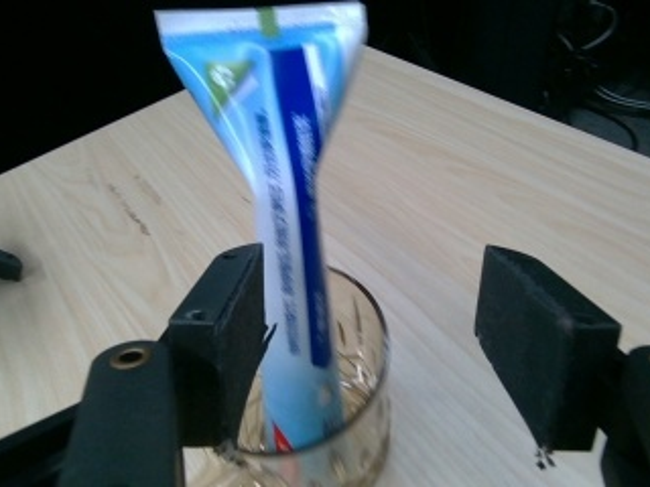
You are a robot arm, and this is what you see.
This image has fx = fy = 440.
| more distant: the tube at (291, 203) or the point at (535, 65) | point at (535, 65) |
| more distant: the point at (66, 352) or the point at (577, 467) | point at (66, 352) |
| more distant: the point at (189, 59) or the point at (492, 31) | point at (492, 31) |
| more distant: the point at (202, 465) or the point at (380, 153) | point at (380, 153) |
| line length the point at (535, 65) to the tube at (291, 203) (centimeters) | 136.8 |
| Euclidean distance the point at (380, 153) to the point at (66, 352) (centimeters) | 28.6 |
